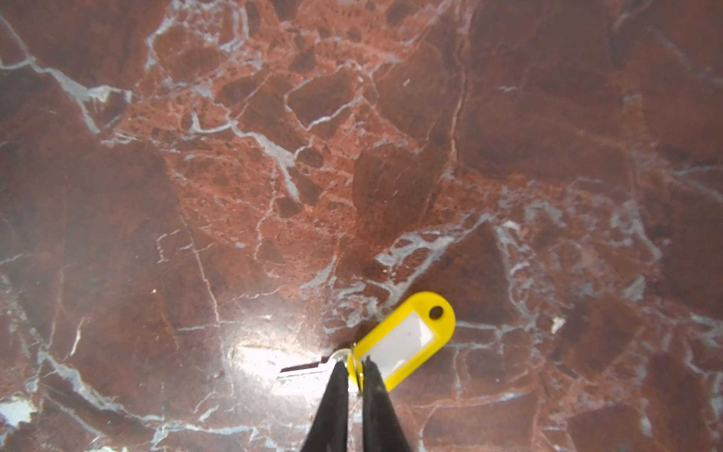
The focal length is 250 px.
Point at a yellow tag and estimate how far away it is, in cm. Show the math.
Position in the image: (415, 332)
Edge pixels: (382, 322), (420, 365)
Apparent span = √((420 - 382)² + (365 - 322)²) = 57 px
Real span ≈ 2.2 cm
Depth = focal length · real span / apparent span = 250 · 2.2 / 57 = 9.6 cm
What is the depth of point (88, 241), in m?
0.112
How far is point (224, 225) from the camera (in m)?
0.106
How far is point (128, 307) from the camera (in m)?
0.114
